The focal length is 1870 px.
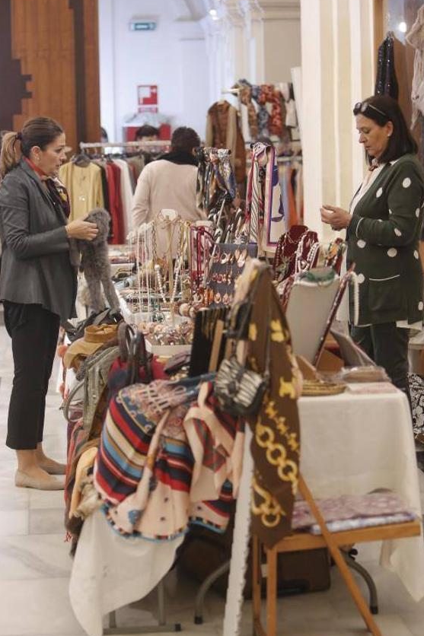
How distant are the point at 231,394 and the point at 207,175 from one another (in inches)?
152

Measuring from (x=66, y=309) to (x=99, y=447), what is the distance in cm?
218

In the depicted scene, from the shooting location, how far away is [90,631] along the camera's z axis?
576 cm

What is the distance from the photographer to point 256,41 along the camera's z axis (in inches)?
880

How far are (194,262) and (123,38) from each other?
28.2 metres

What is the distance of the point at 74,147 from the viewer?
1910 centimetres

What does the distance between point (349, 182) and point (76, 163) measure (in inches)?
231

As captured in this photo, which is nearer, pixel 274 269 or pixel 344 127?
pixel 274 269

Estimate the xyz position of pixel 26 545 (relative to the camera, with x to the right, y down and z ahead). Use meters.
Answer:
(-0.73, 0.89, 7.31)

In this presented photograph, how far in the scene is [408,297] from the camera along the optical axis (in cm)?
766

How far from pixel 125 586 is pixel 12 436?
101 inches

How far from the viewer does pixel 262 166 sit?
782 cm

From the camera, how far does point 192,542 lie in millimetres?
6362

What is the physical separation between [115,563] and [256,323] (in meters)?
1.03

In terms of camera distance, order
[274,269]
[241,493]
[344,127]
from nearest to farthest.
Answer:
1. [241,493]
2. [274,269]
3. [344,127]

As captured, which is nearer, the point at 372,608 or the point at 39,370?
the point at 372,608

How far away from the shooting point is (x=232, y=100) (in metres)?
27.2

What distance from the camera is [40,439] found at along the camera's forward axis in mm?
8549

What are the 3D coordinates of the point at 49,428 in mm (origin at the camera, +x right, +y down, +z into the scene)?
(-896, 609, 10301)

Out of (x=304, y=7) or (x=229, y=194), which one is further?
(x=304, y=7)

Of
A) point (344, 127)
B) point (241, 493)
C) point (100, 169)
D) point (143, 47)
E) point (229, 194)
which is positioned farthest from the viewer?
point (143, 47)

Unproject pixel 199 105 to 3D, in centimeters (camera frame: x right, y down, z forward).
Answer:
(-23, -406, 3576)

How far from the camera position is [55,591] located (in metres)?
6.54
